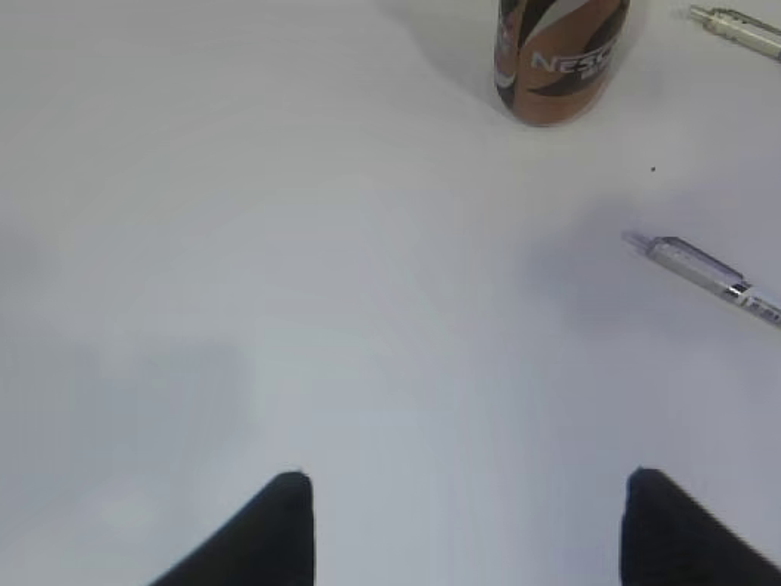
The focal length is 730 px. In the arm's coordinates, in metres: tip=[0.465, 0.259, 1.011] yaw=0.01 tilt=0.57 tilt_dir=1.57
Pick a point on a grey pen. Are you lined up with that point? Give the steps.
Grey pen: pixel (765, 310)
Spot straight below the gripper: (459, 495)
Gap right in the picture ≈ 0.151 m
Gap up in the picture ≈ 0.091 m
Picture right, in the arm's axes = (cos(yaw), sin(yaw)) = (cos(0.01), sin(0.01)) = (1.000, 0.010)
Picture up, in the arm's axes = (-sin(yaw), cos(yaw)) = (-0.010, 1.000)
Move = gap right × picture right + gap up × picture up = 0.151 × (1.000, 0.010) + 0.091 × (-0.010, 1.000) = (0.150, 0.093) m
Goal = tip + move = (0.465, 0.259) + (0.150, 0.093) = (0.615, 0.352) m
Distance to move = √(0.150² + 0.093²) = 0.176 m
Lined up (within 0.02 m)? 0.176 ≥ 0.02, so no
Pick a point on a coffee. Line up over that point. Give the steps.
Coffee: pixel (561, 56)
Spot straight below the gripper: (459, 495)
Gap right in the picture ≈ 0.044 m
Gap up in the picture ≈ 0.190 m
Picture right, in the arm's axes = (cos(yaw), sin(yaw)) = (cos(0.01), sin(0.01)) = (1.000, 0.010)
Picture up, in the arm's axes = (-sin(yaw), cos(yaw)) = (-0.010, 1.000)
Move = gap right × picture right + gap up × picture up = 0.044 × (1.000, 0.010) + 0.190 × (-0.010, 1.000) = (0.042, 0.190) m
Goal = tip + move = (0.465, 0.259) + (0.042, 0.190) = (0.507, 0.449) m
Distance to move = √(0.042² + 0.190²) = 0.195 m
Lined up to begin with (within 0.02 m)? 0.195 ≥ 0.02, so no
